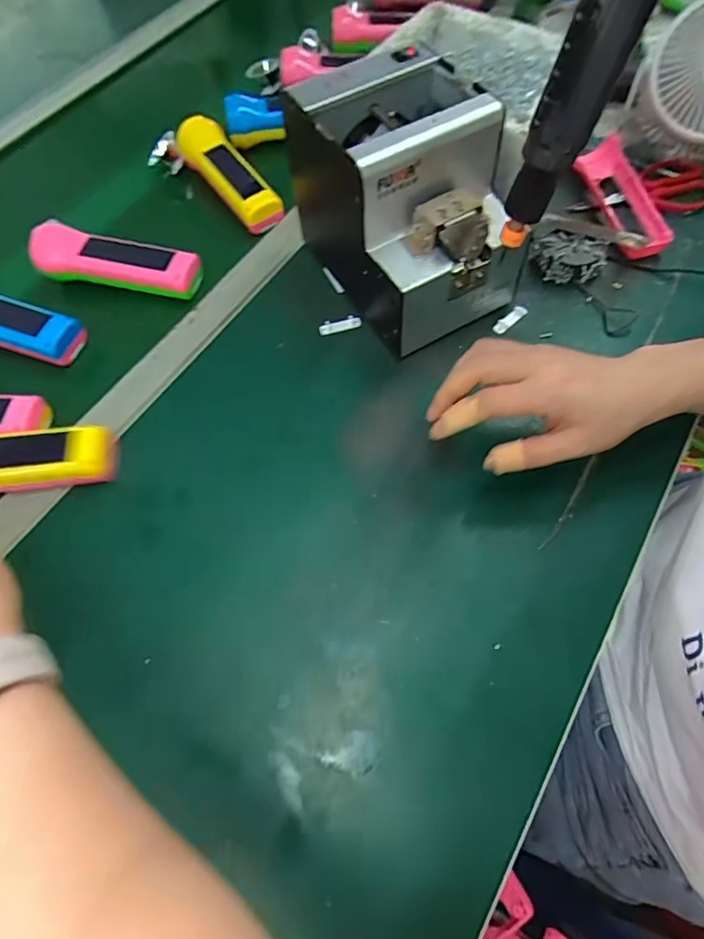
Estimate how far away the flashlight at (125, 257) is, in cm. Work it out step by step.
Opposite edges: (28, 242), (200, 283)
True size ≈ 17.6 cm
Size in pixels = √((200 − 28)² + (283 − 242)²) = 177 px
Focal length ≈ 510 px
Distance = focal length × true size / size in pixels = 510 × 17.6 / 177 = 50.7 cm
